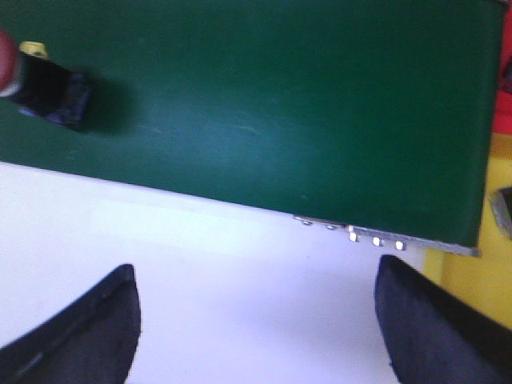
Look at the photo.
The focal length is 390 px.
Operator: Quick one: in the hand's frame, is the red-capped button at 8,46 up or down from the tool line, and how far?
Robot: up 2.6 inches
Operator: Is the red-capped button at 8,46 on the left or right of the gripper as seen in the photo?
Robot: left
